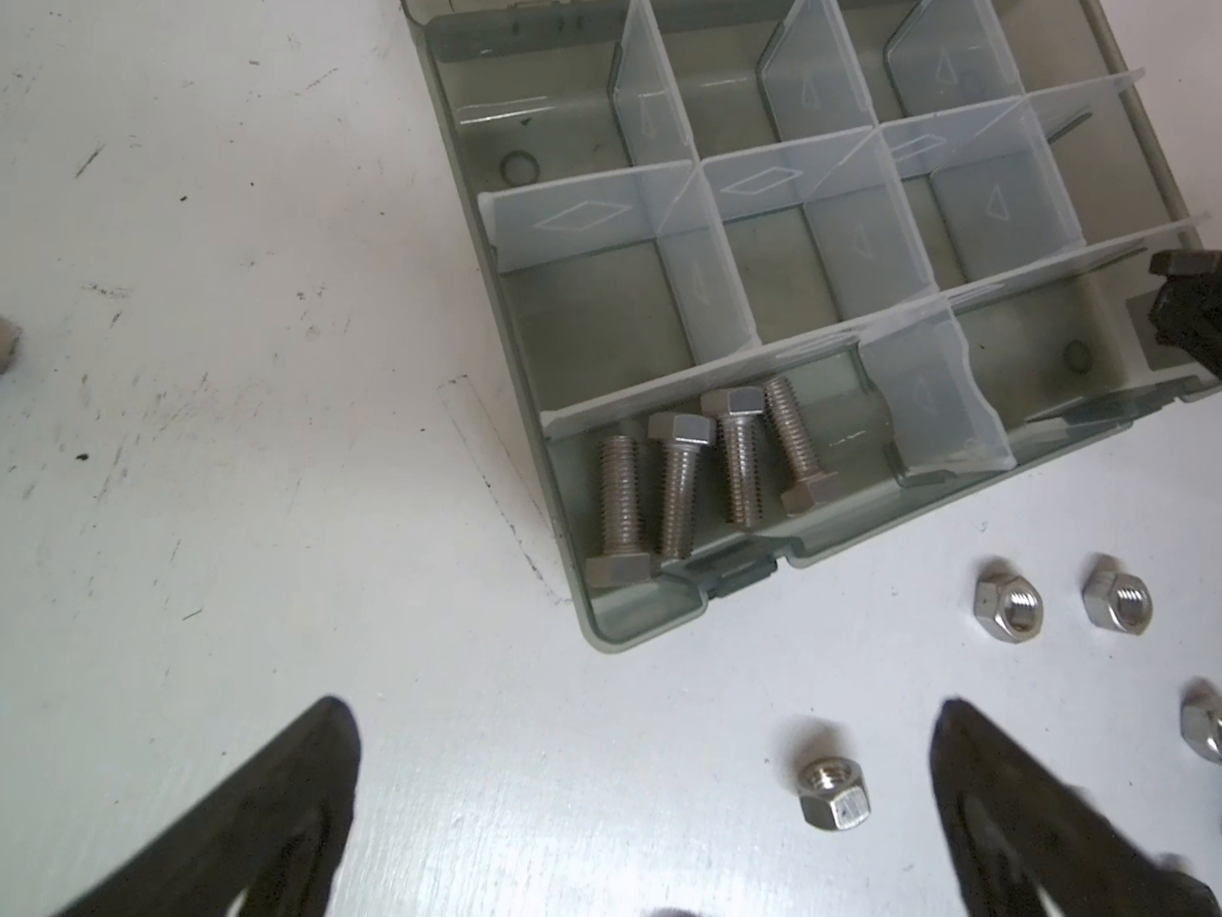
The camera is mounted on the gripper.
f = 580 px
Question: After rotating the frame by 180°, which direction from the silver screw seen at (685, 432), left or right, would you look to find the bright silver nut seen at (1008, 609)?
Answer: left

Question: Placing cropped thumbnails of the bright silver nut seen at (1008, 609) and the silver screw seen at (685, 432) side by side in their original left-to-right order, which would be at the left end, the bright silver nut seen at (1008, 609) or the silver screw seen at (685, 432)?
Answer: the silver screw

